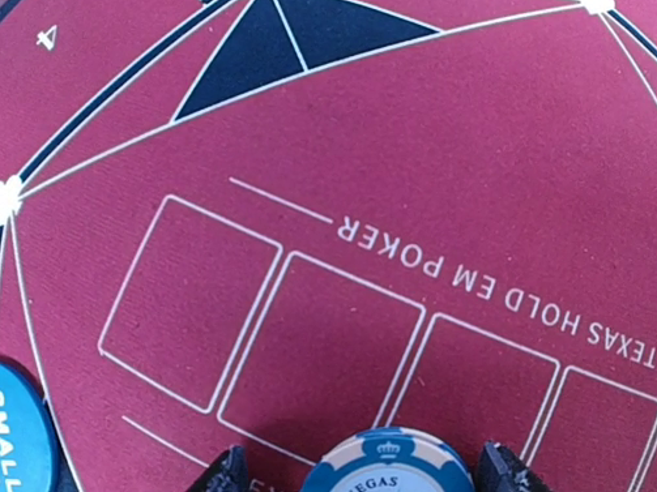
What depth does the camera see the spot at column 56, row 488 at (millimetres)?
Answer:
The camera is 97 mm from the spot at column 56, row 488.
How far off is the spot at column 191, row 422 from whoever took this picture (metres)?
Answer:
0.100 m.
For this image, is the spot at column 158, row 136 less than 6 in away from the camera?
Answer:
yep
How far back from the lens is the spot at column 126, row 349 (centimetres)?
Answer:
Somewhere near 10.4 cm.
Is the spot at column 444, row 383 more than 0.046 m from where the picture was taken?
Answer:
yep
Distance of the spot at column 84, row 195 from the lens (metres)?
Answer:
I'd say 0.114 m.
